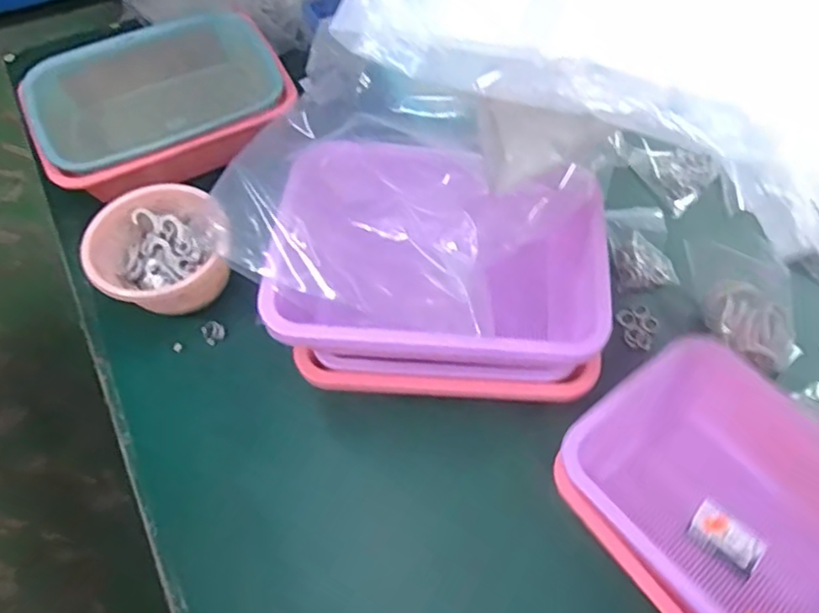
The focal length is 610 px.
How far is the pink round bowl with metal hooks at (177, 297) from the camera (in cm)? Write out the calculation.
Opposite edges: (80, 263), (227, 263)
Real span ≈ 16.9 cm
Span in pixels = 227 - 80 = 147 px
Distance = focal length · real span / span in pixels = 610 · 16.9 / 147 = 70.1 cm
